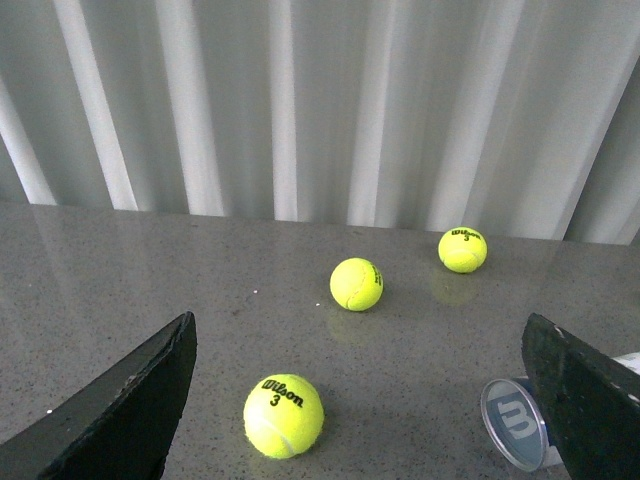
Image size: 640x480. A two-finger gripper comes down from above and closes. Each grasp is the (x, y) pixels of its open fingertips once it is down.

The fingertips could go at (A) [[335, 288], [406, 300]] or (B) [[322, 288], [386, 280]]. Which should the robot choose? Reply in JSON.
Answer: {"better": "B", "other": "slips"}

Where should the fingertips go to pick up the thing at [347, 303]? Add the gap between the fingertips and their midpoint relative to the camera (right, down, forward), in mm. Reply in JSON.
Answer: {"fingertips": [[324, 280], [389, 292]], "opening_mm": 83, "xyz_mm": [46, 51, 506]}

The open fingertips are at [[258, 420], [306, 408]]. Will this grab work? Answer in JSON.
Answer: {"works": false, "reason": "too_narrow"}

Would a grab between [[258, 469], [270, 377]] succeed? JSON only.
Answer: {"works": true}

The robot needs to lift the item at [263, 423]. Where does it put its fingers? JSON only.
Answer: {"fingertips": [[231, 420], [336, 418]]}

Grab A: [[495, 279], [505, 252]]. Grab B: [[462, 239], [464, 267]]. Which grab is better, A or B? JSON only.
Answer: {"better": "B", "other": "misses"}

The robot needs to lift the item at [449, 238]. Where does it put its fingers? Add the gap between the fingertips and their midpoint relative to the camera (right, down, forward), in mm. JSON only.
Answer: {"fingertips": [[437, 241], [489, 258]], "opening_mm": 78, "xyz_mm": [215, 6, 598]}

